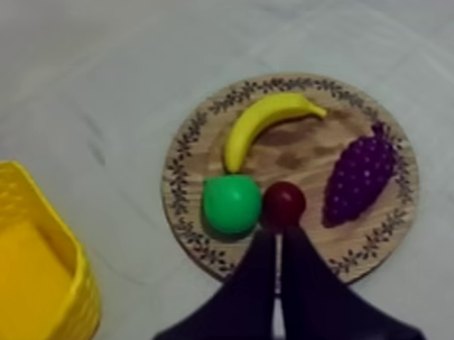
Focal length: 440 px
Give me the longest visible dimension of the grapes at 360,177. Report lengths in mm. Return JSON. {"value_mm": 127}
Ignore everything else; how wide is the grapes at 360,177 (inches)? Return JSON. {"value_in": 2.5}
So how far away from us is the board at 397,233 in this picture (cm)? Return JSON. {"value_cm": 49.1}
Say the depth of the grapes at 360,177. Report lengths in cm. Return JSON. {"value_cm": 49.4}
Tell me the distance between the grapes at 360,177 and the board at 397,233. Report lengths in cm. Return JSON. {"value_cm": 8.1}
